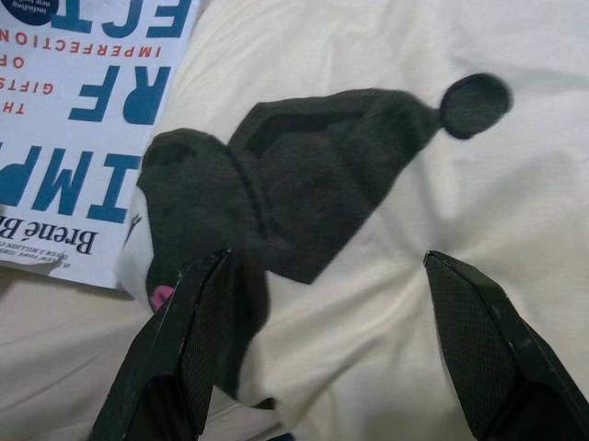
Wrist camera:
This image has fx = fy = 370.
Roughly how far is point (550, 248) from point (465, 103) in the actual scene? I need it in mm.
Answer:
47
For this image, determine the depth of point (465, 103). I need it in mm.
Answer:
110
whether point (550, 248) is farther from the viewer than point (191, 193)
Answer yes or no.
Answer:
No.
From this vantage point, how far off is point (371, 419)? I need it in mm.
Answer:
107
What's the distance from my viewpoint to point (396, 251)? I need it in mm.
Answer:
114
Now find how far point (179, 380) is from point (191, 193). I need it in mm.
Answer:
79
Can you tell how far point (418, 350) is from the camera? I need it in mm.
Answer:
108
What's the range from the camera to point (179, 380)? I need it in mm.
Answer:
68
